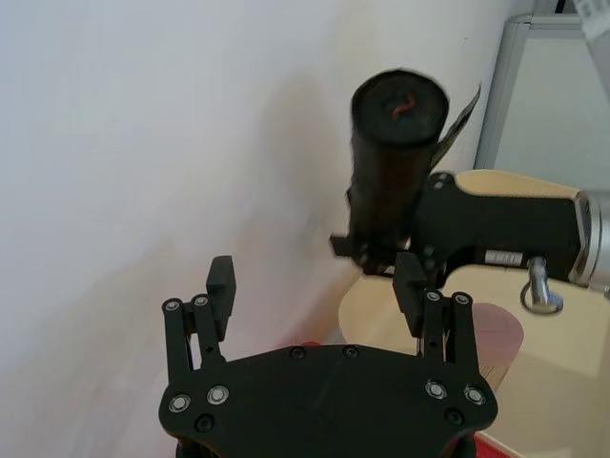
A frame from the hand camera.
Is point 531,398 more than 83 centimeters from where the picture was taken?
no
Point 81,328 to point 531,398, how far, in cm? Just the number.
36.9
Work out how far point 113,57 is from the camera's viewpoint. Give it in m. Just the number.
0.149
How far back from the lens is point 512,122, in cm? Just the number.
71.8
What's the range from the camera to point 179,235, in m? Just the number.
0.205
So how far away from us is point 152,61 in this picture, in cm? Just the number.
16.2
